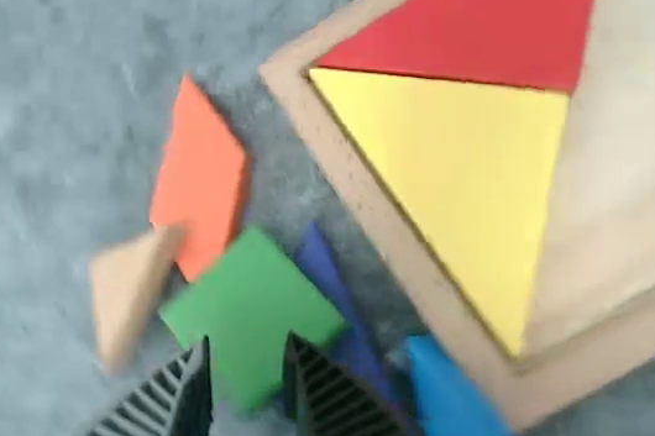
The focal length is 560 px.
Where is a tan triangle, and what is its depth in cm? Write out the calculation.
Position in the image: (126, 289)
Opposite edges: (89, 274), (159, 303)
Apparent size = √((159 − 89)² + (303 − 274)²) = 76 px
Real size ≈ 2.2 cm
Depth = focal length × real size / apparent size = 560 × 2.2 / 76 = 16.2 cm
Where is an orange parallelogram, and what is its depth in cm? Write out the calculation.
Position in the image: (200, 179)
Opposite edges: (181, 272), (220, 112)
Apparent size = √((220 − 181)² + (272 − 112)²) = 165 px
Real size ≈ 4.8 cm
Depth = focal length × real size / apparent size = 560 × 4.8 / 165 = 16.3 cm
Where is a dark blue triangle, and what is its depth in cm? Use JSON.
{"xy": [362, 351], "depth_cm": 14.0}
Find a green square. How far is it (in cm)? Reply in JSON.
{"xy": [250, 315], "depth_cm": 13.8}
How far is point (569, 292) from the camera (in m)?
0.14
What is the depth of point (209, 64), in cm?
17.2
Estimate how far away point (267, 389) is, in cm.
13.4
